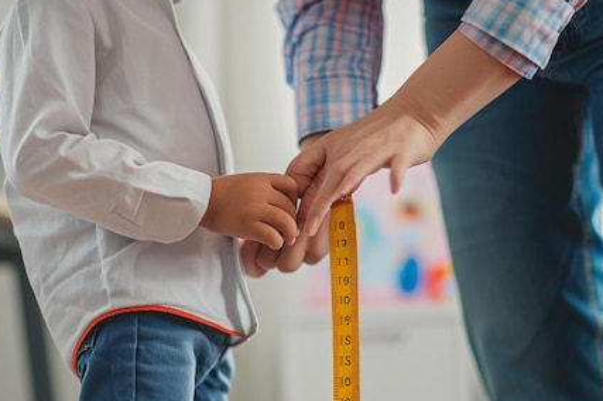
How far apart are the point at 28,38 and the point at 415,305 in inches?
70.8

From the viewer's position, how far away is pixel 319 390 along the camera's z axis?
107 inches

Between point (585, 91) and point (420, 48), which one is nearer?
point (585, 91)

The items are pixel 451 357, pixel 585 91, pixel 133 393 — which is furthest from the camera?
pixel 451 357

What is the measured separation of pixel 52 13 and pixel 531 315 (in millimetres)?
708

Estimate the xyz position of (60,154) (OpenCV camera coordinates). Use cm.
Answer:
(-25, -5, 105)

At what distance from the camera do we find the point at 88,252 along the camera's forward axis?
3.70 feet

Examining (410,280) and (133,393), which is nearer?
(133,393)

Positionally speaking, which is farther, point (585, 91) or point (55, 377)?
point (55, 377)

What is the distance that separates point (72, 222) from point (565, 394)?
68 centimetres

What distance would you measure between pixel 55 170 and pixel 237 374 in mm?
2177

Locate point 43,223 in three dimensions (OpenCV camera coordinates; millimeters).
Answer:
(-296, 27, 1176)

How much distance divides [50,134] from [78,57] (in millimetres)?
106

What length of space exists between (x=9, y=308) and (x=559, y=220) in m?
2.36

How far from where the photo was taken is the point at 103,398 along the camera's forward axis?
3.51ft

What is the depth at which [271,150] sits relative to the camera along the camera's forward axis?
10.6 feet

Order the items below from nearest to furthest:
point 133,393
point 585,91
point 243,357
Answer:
point 133,393, point 585,91, point 243,357

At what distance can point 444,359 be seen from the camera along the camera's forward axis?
2.65 metres

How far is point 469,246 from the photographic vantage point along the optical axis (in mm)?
1370

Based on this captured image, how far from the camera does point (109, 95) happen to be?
1.16 metres

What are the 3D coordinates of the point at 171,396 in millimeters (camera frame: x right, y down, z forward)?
(-137, 207, 1074)

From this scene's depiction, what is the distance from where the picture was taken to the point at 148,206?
106 centimetres

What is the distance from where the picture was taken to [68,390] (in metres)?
3.23
